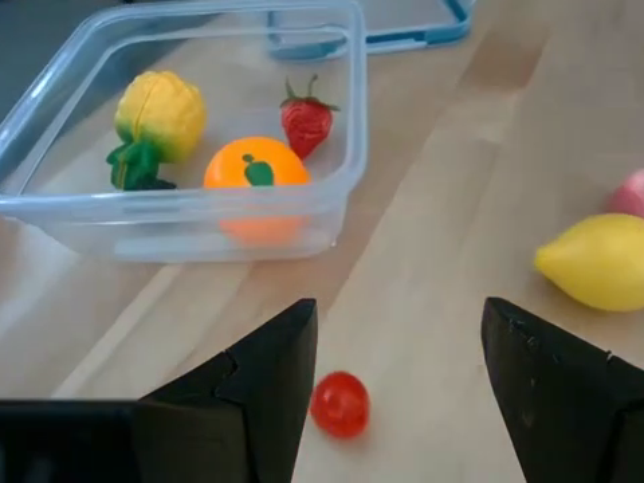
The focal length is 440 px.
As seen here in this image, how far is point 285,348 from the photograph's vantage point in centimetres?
8.6

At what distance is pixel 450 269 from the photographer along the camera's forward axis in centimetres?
21.8

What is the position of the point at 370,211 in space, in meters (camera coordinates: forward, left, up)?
(0.246, -0.028, 0.017)

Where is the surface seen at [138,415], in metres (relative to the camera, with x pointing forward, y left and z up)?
(0.044, 0.018, -0.017)

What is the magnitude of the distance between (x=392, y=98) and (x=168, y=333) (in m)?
0.215

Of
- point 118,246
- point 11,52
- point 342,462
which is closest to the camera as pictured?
point 342,462

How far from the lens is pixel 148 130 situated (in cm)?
25.5

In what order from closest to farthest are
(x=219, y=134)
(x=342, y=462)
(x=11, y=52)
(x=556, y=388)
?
(x=556, y=388) → (x=342, y=462) → (x=219, y=134) → (x=11, y=52)

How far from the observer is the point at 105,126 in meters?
0.315

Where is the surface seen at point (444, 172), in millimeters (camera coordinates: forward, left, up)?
(260, -75, 42)

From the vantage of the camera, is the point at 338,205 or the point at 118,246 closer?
the point at 338,205

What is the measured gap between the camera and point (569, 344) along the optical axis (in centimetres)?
7.5

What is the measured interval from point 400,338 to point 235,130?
7.28 inches

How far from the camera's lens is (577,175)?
9.77 inches

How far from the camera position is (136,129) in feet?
0.838

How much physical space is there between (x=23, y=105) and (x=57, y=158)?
88 millimetres

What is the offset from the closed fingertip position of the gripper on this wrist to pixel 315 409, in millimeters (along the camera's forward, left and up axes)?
(61, 20, -45)

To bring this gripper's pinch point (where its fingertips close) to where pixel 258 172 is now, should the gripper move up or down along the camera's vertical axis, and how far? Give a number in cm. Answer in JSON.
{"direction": "up", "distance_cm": 5.2}

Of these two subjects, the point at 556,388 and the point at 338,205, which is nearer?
the point at 556,388

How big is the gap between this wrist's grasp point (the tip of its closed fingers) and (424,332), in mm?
97

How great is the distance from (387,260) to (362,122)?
7.3 cm

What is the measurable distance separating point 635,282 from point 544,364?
0.432 feet

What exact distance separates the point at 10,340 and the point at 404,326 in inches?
7.47

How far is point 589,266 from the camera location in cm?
17.6

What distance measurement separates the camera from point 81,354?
0.209m

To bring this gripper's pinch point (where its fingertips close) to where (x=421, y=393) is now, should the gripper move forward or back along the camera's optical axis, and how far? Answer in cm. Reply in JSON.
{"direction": "forward", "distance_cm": 7.3}

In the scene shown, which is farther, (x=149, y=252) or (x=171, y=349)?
(x=149, y=252)
